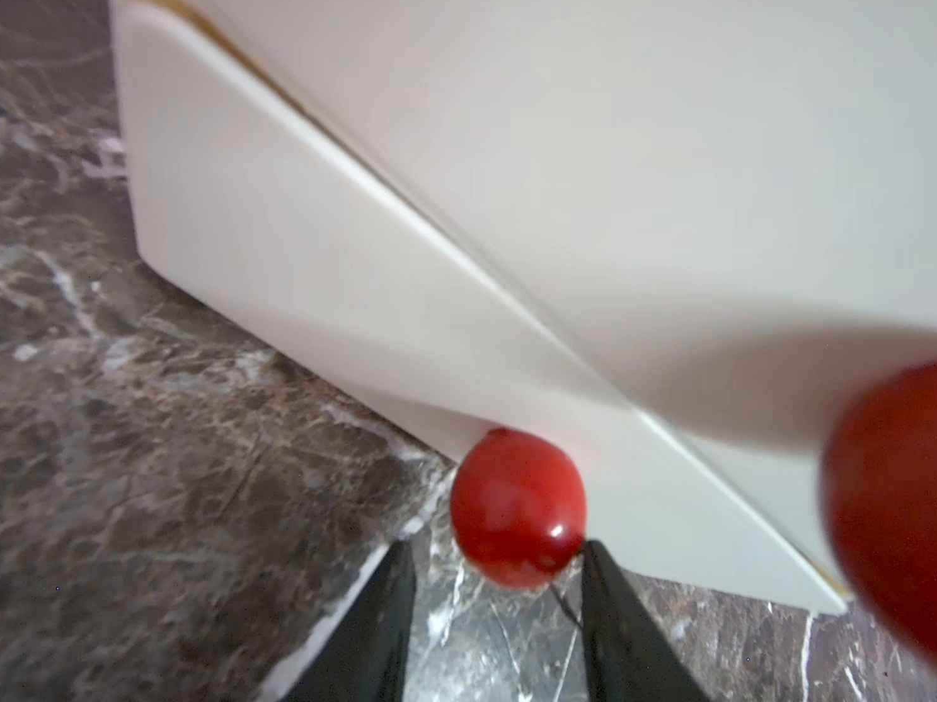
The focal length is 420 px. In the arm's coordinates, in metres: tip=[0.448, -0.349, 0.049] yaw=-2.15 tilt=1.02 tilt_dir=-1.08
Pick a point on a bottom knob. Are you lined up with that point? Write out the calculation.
Bottom knob: pixel (518, 509)
Going straight down, the gripper lands at: (496, 563)
Error right in the picture ≈ -0.006 m, after correcting for the viewing angle (in raw pixels, the point is right of the landing spot)
Error up in the picture ≈ 0.011 m
Picture right, in the arm's axes = (cos(yaw), sin(yaw)) = (cos(-2.15), sin(-2.15)) = (-0.547, -0.837)
Picture up, in the arm's axes = (-sin(yaw), cos(yaw)) = (0.837, -0.547)
Move = error right × picture right + error up × picture up = -0.006 × (-0.547, -0.837) + 0.011 × (0.837, -0.547) = (0.012, -0.001) m
Goal = tip + move = (0.448, -0.349) + (0.012, -0.001) = (0.460, -0.350) m
Length of the move = √(0.012² + (-0.001)²) = 0.012 m
Lined up (within 0.02 m)? 0.012 < 0.02, so yes
